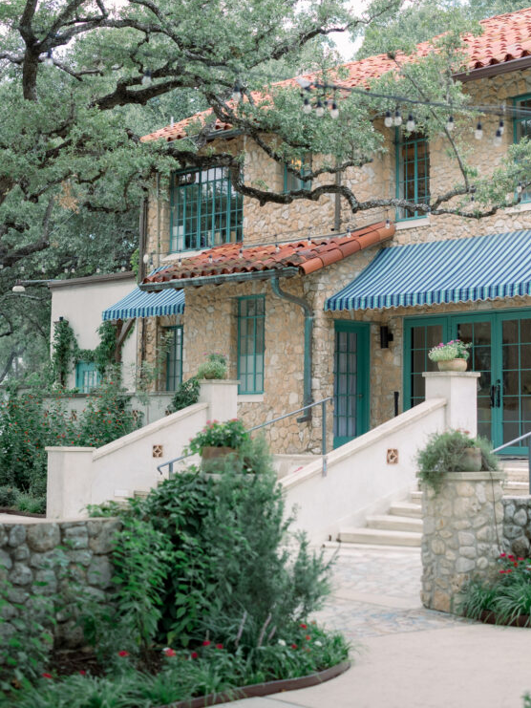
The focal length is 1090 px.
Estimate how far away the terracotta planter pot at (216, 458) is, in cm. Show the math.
Edges: (201, 453), (236, 453)
True span ≈ 29.6 cm
Apparent span = 236 − 201 = 35 px
Depth = focal length × true span ÷ apparent span = 1090 × 29.6 ÷ 35 = 921.8 cm
